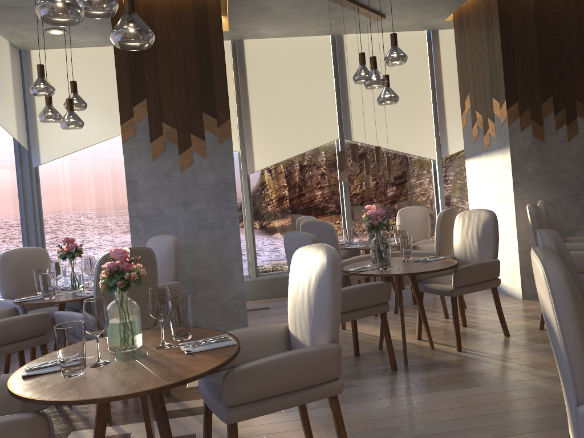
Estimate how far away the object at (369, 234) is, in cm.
522.0
